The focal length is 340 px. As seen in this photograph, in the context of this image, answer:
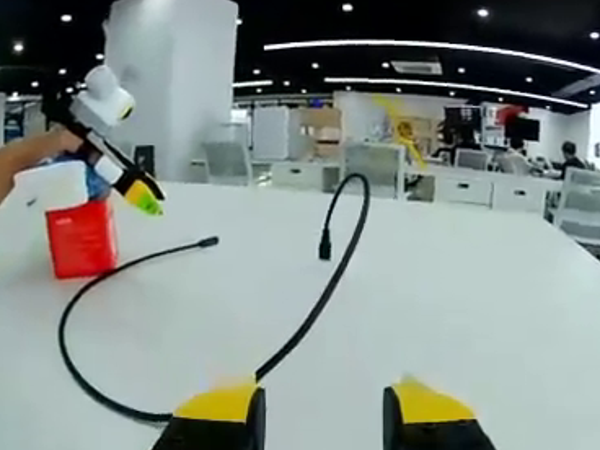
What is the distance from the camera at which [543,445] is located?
0.445 ft

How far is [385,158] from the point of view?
215.4 cm

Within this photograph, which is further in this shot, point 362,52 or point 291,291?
point 362,52

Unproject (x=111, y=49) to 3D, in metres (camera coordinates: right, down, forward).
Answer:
(-1.964, -1.779, 2.834)

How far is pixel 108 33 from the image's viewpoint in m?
2.816

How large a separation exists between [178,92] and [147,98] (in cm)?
31.3

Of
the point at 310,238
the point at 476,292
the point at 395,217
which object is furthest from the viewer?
the point at 395,217

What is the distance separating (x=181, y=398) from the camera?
0.197m

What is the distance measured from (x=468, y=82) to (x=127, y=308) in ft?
20.964

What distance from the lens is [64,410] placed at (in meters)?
0.163

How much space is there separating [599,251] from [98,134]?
258.6cm

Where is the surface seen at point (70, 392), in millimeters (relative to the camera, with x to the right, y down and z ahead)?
(-162, 116, 181)

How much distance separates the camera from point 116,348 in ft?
0.794

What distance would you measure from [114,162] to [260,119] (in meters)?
2.216

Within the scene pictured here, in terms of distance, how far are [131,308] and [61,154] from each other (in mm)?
202

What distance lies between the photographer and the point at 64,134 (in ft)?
1.095

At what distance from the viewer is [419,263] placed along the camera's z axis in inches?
18.20

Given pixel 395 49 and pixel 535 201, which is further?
pixel 395 49

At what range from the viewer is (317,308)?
29.5 cm

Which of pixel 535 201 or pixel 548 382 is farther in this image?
pixel 535 201

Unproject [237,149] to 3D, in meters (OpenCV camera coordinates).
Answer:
(-0.479, -0.571, 2.545)

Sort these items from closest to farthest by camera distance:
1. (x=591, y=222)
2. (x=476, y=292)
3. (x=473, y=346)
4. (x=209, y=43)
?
(x=473, y=346) < (x=476, y=292) < (x=591, y=222) < (x=209, y=43)

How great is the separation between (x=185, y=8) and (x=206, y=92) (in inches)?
33.79
